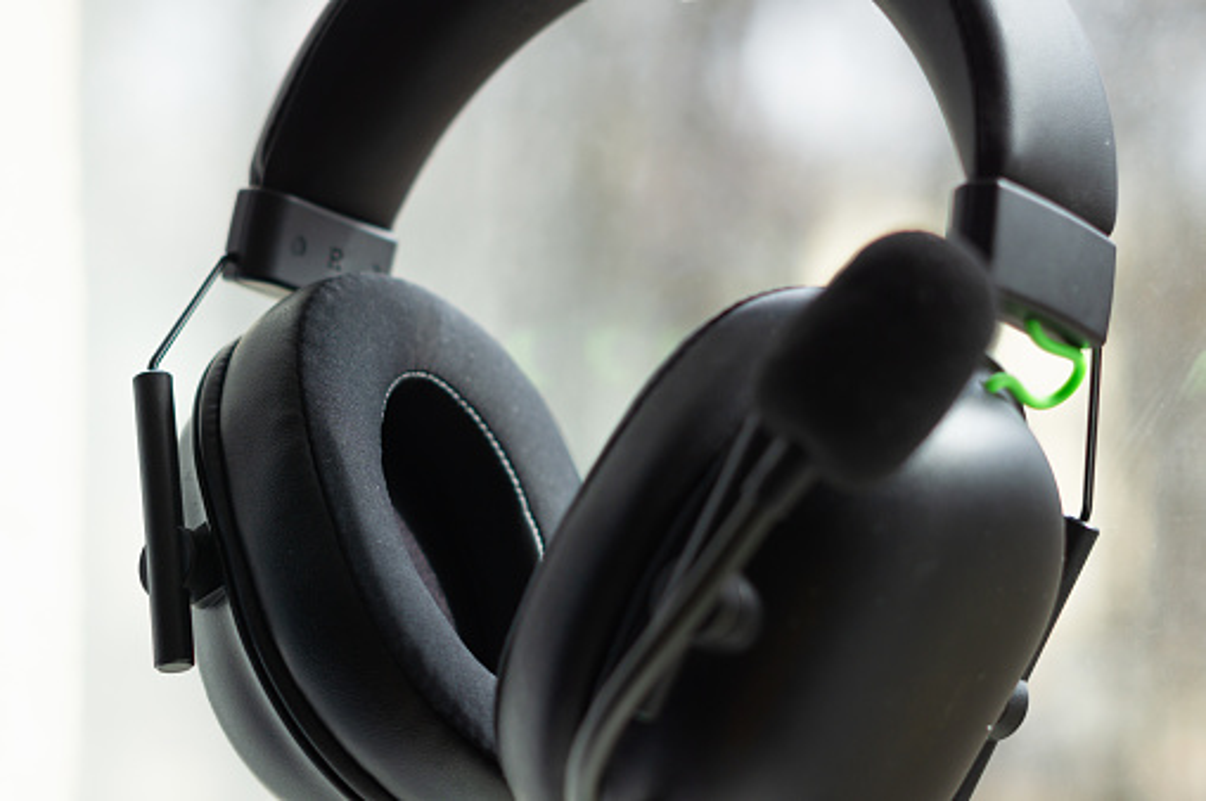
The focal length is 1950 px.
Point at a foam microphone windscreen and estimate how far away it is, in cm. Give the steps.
Position in the image: (880, 356)
Opposite edges: (804, 449), (965, 250)
Apparent size = √((965 − 804)² + (449 − 250)²) = 256 px
True size ≈ 3.8 cm
Depth = focal length × true size / apparent size = 1950 × 3.8 / 256 = 28.9 cm
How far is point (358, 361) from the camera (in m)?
0.407
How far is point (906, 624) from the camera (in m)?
0.316
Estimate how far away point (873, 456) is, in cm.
28.7
